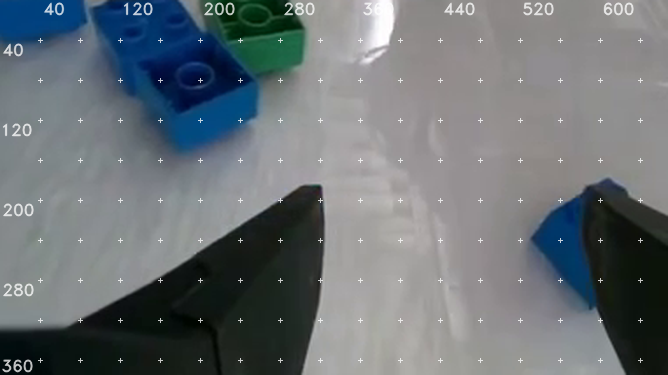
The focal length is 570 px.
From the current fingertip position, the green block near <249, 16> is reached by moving 6.8 cm left, 1.4 cm up and 13.2 cm forward.
